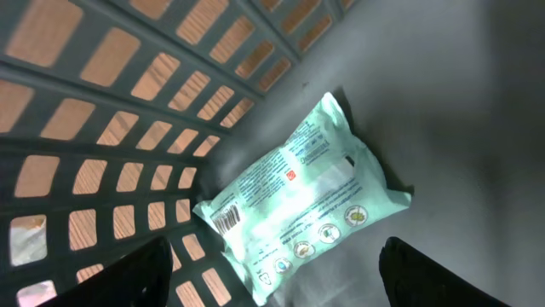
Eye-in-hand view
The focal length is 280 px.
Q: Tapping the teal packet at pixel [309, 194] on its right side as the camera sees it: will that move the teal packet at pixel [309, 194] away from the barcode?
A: No.
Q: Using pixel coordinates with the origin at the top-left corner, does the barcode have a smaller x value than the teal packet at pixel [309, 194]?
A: Yes.
